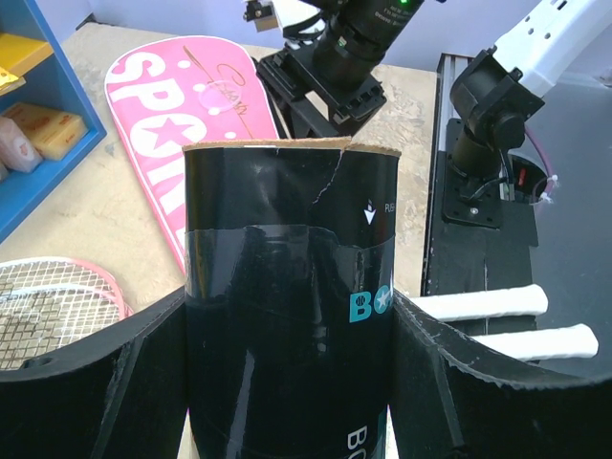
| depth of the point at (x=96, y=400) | 0.068 metres |
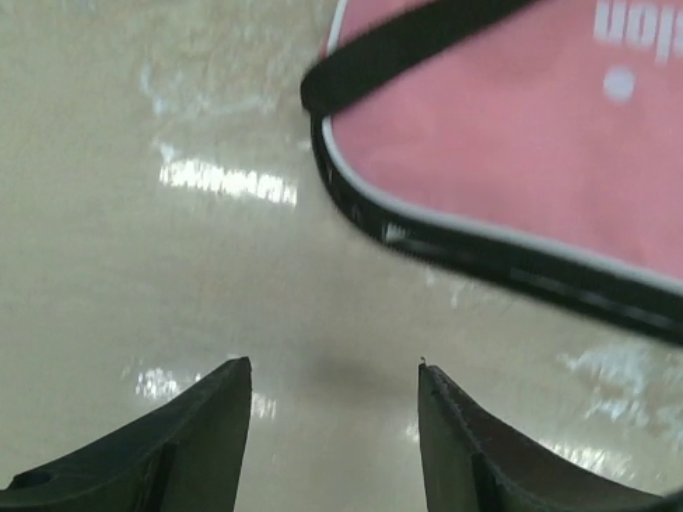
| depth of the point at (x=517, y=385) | 0.208 metres |
